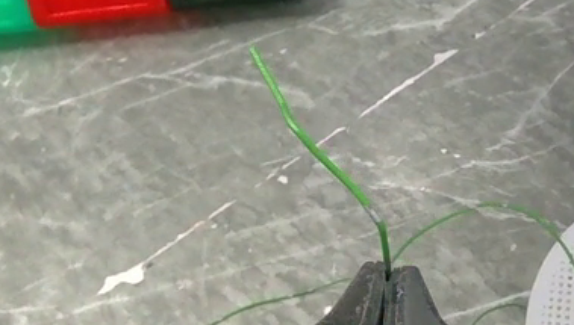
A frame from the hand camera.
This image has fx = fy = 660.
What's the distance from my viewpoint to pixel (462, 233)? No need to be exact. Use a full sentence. The camera's distance to pixel (462, 233) comes out to 440 millimetres.
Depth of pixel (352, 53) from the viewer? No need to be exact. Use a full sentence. The z-distance from the camera to pixel (352, 53) is 555 millimetres.
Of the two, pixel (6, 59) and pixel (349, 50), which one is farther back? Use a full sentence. Between pixel (6, 59) and pixel (349, 50), the more distant from the lens is pixel (6, 59).
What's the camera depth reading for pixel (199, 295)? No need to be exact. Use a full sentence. From the lens, pixel (199, 295) is about 471 millimetres away.
